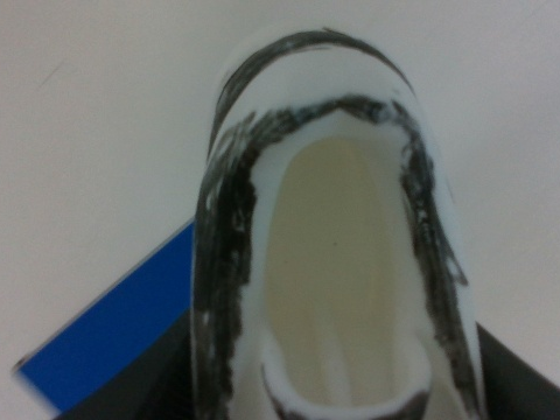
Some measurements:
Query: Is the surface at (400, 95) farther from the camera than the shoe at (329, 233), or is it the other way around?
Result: The surface at (400, 95).
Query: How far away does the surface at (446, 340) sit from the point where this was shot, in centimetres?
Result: 10 cm.
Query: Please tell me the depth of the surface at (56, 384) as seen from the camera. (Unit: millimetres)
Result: 279 mm.
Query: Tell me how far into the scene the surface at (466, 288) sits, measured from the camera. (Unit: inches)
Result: 9 in.
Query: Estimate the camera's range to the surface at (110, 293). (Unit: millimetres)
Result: 262 mm.
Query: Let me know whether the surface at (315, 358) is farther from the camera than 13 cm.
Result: Nope.
